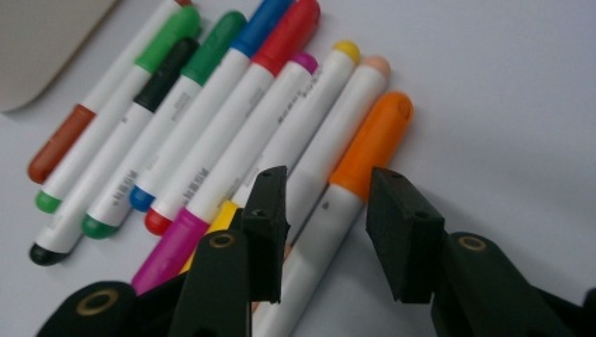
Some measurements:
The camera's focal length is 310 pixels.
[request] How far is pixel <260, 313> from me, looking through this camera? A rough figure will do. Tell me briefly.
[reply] Somewhere near 106 millimeters.
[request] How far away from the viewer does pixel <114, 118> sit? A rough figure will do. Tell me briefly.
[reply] 158 millimeters, roughly.
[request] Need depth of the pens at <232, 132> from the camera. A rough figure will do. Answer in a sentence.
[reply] Its depth is about 138 millimeters.
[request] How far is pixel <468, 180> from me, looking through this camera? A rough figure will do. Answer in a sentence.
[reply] I'd say 117 millimeters.
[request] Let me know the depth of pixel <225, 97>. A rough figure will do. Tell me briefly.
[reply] 147 millimeters or so.
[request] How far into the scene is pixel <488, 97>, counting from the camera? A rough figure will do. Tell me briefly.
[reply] Estimated at 125 millimeters.
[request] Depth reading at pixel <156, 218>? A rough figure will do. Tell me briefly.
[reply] Approximately 131 millimeters.
